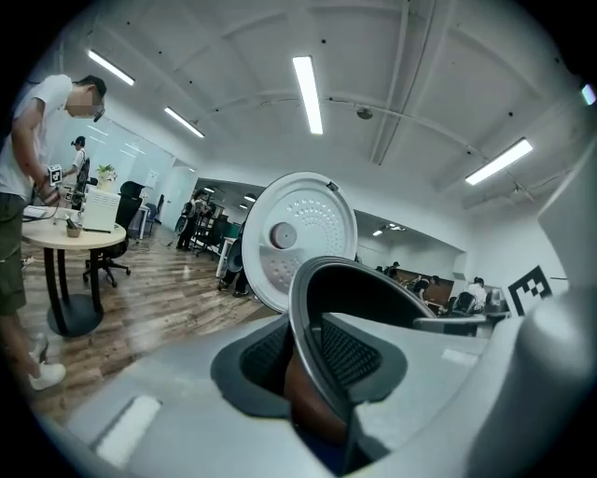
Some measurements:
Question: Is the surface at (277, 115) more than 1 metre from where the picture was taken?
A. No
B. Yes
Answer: B

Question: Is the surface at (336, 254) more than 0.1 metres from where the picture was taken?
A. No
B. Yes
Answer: B

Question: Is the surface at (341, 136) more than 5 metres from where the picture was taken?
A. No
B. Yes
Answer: A

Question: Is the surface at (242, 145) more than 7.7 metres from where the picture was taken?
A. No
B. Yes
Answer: A

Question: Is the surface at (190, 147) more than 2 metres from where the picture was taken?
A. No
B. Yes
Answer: B

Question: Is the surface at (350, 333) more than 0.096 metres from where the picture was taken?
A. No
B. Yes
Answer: A

